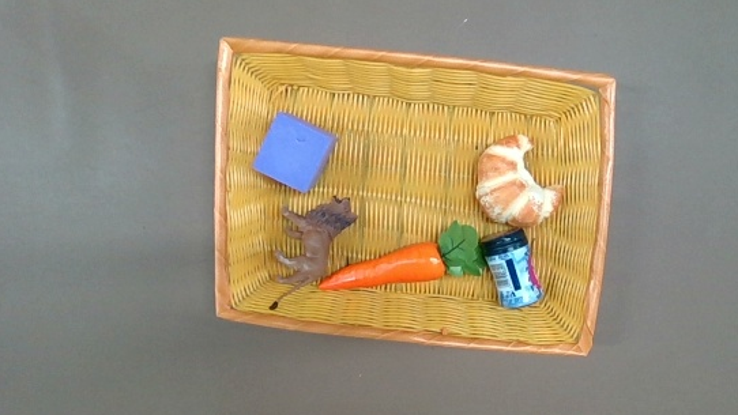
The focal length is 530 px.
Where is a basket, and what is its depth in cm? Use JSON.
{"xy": [414, 120], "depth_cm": 58.0}
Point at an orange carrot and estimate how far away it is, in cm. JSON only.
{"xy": [417, 263], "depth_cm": 56.4}
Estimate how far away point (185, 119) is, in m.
0.588
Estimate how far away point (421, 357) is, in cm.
61.2
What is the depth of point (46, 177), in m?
0.595
